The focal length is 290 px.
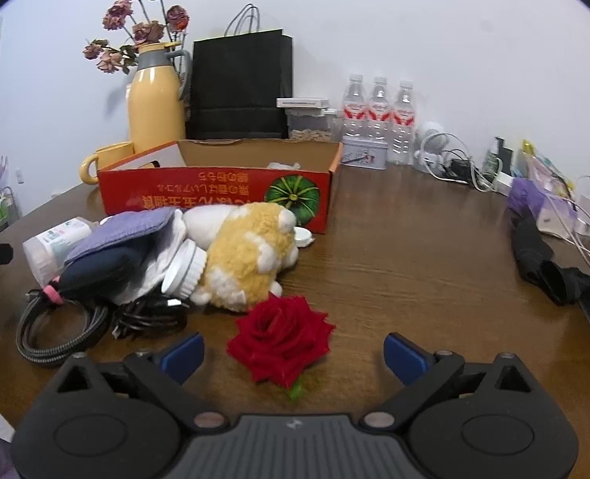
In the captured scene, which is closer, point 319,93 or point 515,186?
point 515,186

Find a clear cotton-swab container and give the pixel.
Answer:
(53, 242)

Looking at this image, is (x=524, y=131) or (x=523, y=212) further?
(x=524, y=131)

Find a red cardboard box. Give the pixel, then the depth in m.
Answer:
(216, 196), 0.317 m

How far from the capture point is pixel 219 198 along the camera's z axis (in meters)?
0.318

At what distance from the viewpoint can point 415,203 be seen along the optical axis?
0.438 metres

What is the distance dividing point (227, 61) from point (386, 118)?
0.413 meters

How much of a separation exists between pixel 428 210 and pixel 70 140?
1319mm

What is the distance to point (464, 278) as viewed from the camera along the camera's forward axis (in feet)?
0.818

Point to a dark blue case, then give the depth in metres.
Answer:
(96, 273), 0.165 metres

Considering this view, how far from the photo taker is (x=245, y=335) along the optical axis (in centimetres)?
14.9

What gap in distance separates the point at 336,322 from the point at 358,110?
1.975ft

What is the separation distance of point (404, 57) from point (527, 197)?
455 mm

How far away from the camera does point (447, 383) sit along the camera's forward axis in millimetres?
66

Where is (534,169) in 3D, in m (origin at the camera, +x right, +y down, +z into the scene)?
(0.475, -0.154, 0.420)

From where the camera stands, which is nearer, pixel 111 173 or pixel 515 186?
pixel 111 173

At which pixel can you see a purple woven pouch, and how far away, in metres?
[126,230], 0.191 metres

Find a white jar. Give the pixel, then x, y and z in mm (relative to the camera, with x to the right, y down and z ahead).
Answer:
[183,272], at (-71, 20, 176)

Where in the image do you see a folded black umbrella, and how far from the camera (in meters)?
[540,258], 0.259 meters

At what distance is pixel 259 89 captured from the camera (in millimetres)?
617

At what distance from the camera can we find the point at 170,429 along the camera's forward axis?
4.6cm

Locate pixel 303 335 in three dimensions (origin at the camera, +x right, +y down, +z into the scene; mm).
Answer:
(5, 50, 147)

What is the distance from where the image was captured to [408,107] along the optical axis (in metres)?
0.626
